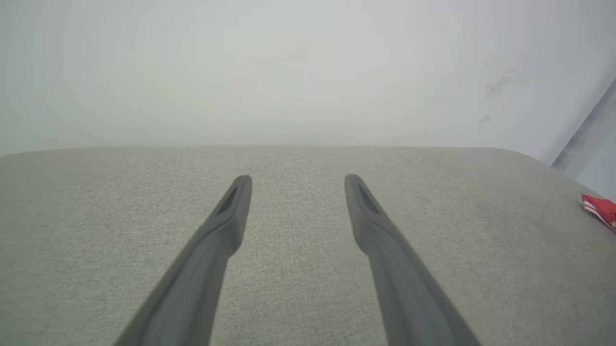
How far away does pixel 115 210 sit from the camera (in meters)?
0.248

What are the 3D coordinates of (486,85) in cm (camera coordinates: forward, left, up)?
(64.3, -50.1, 22.0)

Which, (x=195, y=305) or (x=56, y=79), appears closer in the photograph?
(x=195, y=305)

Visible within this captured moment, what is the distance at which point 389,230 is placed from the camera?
2.83 inches

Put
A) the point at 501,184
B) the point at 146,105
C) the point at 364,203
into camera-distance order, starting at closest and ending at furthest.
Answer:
the point at 364,203 < the point at 501,184 < the point at 146,105

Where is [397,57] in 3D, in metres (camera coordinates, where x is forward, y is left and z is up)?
(0.554, -0.214, 0.252)

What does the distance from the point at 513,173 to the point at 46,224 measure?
0.663 m

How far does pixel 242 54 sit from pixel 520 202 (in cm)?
55.0

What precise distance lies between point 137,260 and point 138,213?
0.065m

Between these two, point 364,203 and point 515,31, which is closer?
point 364,203

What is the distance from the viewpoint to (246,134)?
1.886 feet

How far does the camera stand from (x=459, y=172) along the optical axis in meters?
0.393

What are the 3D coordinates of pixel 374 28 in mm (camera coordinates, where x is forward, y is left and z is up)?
(510, -148, 297)

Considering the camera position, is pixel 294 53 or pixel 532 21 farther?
pixel 532 21

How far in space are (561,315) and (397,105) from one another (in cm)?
51.2

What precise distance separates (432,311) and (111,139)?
662mm

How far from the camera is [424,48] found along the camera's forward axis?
0.557 m

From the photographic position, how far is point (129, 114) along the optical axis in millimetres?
498

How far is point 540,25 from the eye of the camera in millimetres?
583

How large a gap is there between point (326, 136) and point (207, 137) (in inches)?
11.55

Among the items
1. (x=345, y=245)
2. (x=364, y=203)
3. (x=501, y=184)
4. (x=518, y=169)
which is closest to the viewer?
(x=364, y=203)

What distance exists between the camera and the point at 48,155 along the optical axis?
334 mm

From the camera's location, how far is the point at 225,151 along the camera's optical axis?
0.392 meters
